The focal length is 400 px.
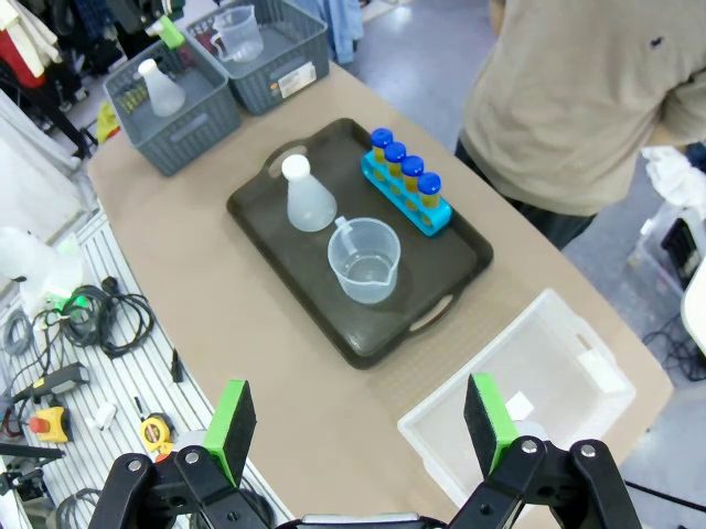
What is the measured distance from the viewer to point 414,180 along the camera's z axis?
592 mm

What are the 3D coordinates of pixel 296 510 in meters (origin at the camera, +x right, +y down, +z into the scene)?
(-0.086, 0.355, 0.518)

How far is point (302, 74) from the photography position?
75.8 centimetres

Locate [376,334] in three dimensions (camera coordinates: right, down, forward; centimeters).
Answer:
(3.4, 9.5, 59.9)

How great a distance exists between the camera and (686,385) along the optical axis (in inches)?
49.99

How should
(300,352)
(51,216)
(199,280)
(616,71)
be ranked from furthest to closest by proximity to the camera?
(51,216), (199,280), (300,352), (616,71)

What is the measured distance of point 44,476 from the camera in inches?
26.65

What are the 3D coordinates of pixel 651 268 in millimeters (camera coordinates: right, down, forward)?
(1352, -15, 1473)

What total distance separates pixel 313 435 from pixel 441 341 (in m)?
0.24

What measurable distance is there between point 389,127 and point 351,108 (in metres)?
0.09

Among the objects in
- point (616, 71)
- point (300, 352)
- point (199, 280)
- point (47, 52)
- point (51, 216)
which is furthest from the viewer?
point (51, 216)

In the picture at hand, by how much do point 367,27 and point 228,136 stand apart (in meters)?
1.91

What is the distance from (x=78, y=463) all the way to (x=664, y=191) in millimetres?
2273

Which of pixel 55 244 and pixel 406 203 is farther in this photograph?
pixel 55 244

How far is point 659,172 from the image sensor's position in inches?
55.25

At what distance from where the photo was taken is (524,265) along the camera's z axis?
0.62 metres

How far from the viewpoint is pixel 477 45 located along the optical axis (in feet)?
6.75

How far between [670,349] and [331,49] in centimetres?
215.3

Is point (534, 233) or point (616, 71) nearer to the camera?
point (616, 71)

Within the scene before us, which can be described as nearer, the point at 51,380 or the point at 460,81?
the point at 51,380

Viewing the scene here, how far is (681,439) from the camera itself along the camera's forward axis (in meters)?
1.19

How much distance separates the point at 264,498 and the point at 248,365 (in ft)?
0.90

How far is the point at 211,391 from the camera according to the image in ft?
1.95
